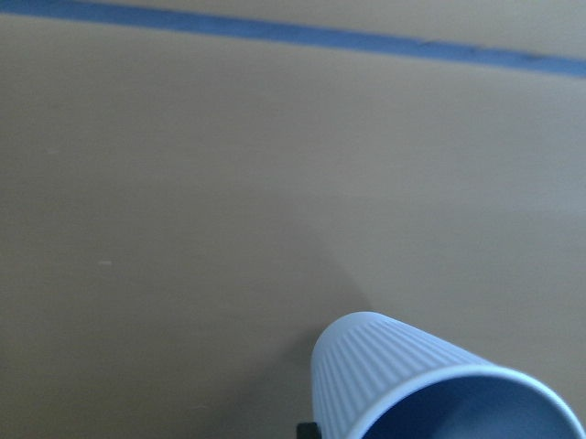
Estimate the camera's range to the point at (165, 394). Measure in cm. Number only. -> 23.6
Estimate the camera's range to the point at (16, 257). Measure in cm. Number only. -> 21.8
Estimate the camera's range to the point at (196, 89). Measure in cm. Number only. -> 21.5
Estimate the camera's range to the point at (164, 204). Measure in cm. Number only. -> 22.2
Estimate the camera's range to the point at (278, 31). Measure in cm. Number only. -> 21.5
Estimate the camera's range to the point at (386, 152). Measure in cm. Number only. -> 22.9
